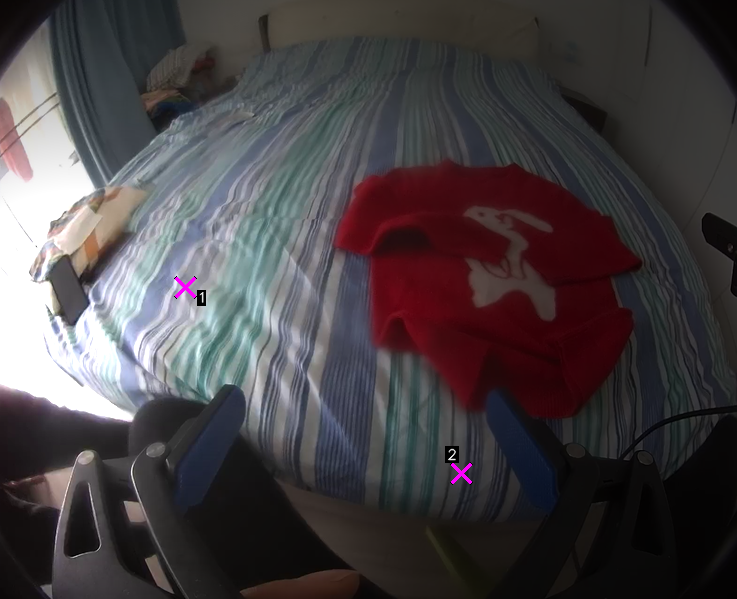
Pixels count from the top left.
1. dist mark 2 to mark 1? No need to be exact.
40 cm
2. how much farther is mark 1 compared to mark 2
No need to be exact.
14 cm
